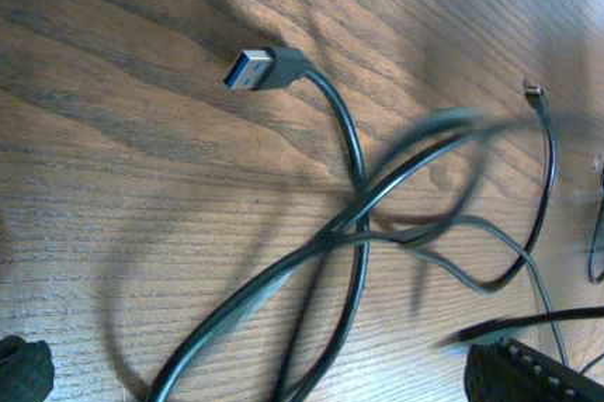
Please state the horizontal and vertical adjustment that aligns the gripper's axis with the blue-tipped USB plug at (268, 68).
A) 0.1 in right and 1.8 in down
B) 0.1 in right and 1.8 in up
B
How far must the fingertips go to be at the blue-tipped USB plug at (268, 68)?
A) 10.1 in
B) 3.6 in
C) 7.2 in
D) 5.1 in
B
